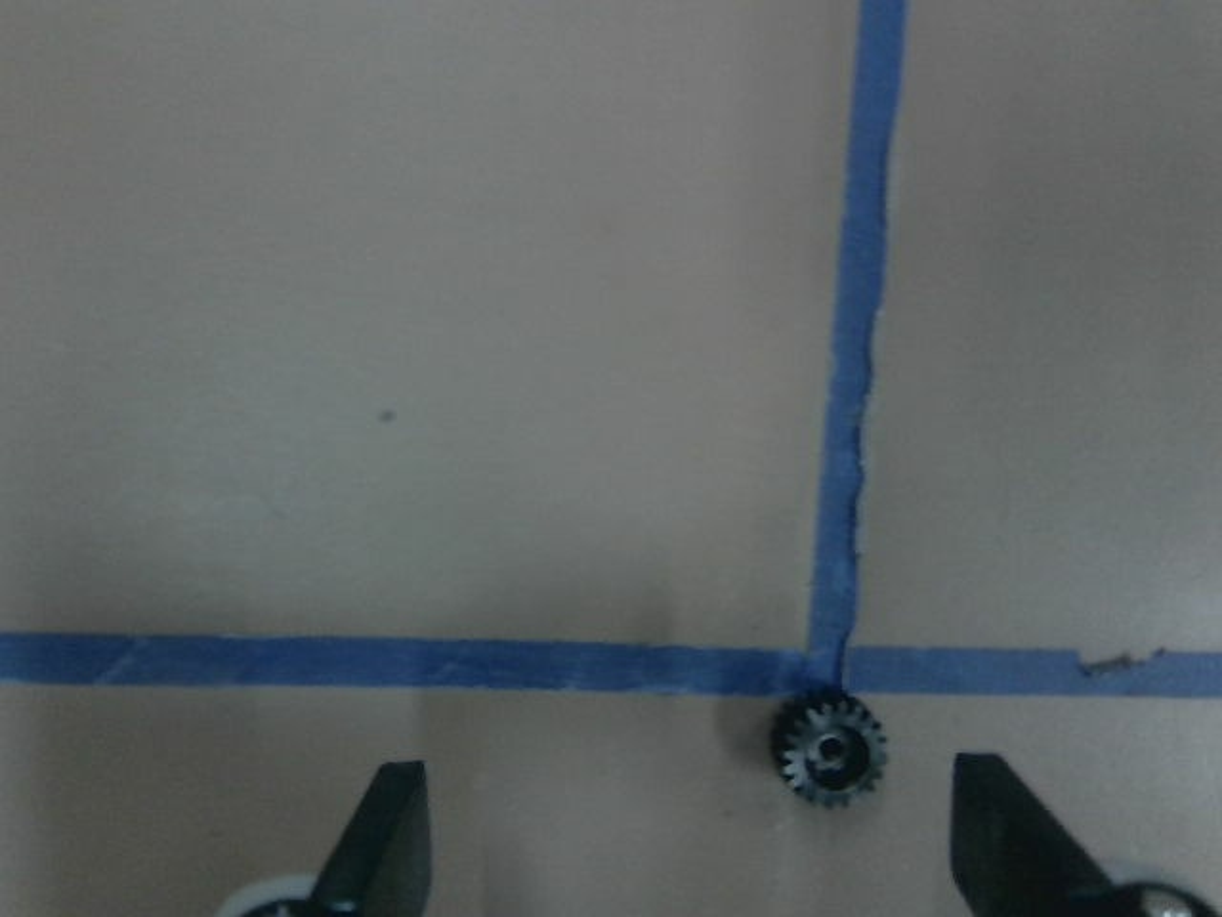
the bearing gear seen at (829, 744) est. width: 2.3 centimeters.
